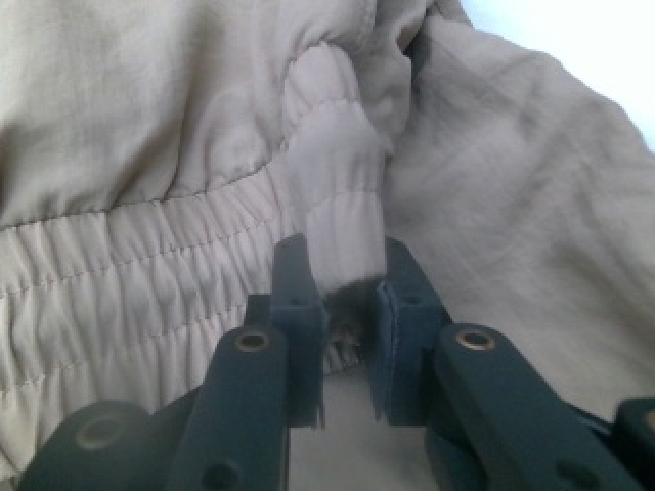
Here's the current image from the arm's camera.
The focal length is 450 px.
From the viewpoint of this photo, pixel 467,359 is 69 millimeters away.
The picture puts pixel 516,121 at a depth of 145 millimeters.
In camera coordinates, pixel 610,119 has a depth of 120 millimeters.
